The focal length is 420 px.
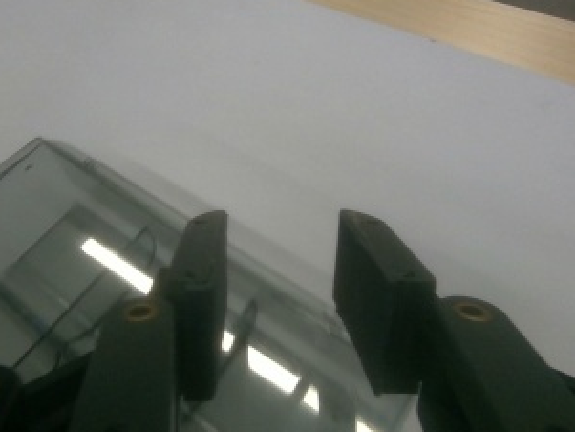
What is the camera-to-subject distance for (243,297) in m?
0.186

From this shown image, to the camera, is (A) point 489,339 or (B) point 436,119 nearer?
(A) point 489,339

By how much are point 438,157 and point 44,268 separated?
0.213 meters

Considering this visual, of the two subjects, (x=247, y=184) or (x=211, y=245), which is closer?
(x=211, y=245)

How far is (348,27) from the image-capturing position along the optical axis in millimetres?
293

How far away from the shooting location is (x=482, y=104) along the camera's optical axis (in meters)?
0.254

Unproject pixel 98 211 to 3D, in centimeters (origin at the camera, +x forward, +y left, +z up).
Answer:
(21.2, 10.1, 0.3)

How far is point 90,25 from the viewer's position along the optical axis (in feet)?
0.987

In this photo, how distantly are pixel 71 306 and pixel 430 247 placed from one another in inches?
6.75

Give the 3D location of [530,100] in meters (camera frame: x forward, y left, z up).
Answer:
(0.256, -0.140, 0.067)

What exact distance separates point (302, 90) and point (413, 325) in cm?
21.0

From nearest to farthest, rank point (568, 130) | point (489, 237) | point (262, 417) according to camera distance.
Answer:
point (262, 417) < point (489, 237) < point (568, 130)

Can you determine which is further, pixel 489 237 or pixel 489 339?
pixel 489 237

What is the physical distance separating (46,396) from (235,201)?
163 millimetres

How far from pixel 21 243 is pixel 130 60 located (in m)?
0.148

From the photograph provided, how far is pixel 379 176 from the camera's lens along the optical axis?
0.226m

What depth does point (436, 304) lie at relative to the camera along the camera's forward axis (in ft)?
0.243

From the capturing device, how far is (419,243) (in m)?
0.205

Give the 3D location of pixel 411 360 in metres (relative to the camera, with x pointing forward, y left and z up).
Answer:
(0.077, -0.022, -0.026)

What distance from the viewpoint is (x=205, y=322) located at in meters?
0.071

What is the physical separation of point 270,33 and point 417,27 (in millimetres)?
117

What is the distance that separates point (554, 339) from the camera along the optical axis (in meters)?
0.182

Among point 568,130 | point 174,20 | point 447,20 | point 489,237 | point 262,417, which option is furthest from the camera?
point 447,20
